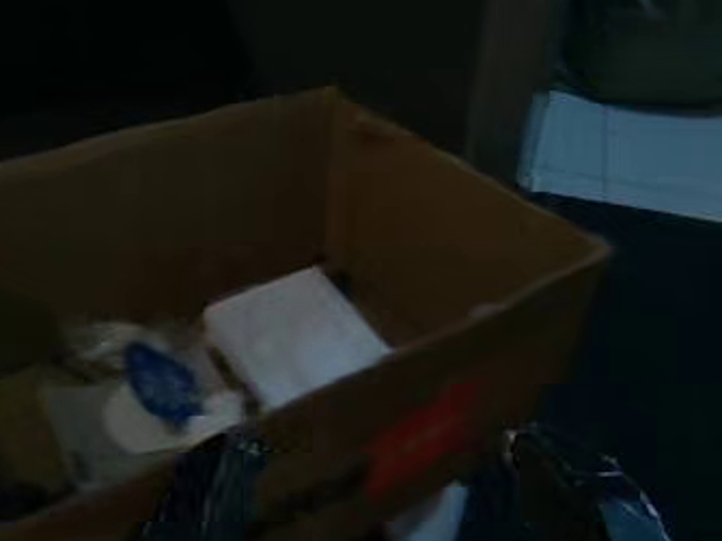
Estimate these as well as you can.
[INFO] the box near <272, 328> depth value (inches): 27
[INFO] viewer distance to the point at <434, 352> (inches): 20
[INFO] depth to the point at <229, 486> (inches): 4
